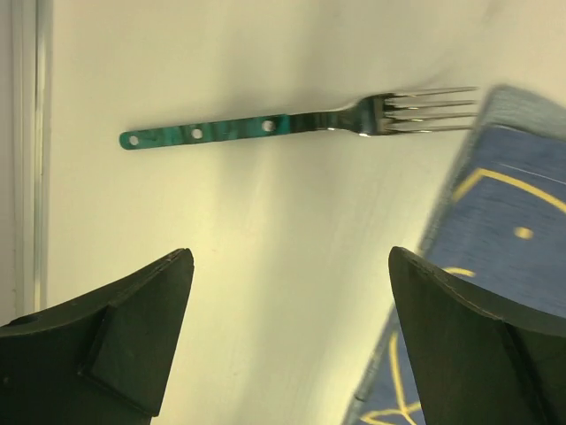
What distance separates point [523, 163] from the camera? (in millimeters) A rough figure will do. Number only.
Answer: 191
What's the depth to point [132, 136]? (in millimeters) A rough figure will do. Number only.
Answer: 234
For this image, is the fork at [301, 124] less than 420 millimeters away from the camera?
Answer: Yes
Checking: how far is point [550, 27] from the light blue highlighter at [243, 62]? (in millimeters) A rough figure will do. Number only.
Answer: Light blue highlighter not visible
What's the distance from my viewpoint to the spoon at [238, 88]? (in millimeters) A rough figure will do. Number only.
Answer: No spoon in this image
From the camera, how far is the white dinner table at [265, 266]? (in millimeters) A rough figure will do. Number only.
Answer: 244
